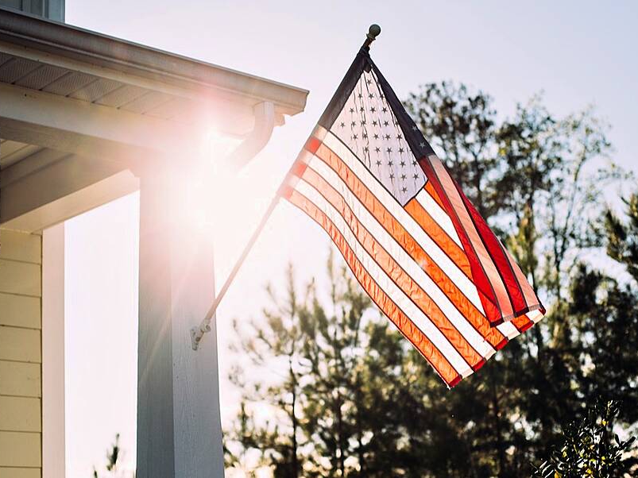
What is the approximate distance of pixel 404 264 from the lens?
421 centimetres

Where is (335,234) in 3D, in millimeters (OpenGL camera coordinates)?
(71, 19, -4292)

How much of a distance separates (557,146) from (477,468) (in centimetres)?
767

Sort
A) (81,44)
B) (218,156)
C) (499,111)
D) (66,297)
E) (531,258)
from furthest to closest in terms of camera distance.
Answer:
1. (499,111)
2. (531,258)
3. (66,297)
4. (218,156)
5. (81,44)

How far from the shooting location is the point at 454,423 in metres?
18.1

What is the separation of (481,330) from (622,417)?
13563 millimetres

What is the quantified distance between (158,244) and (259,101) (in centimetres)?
77

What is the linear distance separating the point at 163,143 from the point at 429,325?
1.42 meters

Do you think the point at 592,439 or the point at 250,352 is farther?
the point at 250,352

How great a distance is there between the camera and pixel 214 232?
447 cm

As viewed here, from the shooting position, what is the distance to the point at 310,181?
4.28 metres

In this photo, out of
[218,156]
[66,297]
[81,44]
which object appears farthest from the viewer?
[66,297]

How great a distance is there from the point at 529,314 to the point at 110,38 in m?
1.98

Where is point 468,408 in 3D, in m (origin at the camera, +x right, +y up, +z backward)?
(2.63, -2.99, -17.68)

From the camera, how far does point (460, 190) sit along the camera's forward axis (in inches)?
155

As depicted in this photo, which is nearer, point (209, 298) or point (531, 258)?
point (209, 298)

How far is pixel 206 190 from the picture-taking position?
4.52 meters

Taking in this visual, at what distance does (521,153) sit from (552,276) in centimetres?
376

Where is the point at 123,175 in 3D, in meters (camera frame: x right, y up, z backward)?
(-0.94, 0.31, -4.88)

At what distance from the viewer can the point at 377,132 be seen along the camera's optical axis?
397 centimetres

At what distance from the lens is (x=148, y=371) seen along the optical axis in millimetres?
4204

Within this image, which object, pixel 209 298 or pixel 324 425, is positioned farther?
pixel 324 425

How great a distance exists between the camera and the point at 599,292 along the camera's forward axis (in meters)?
17.7
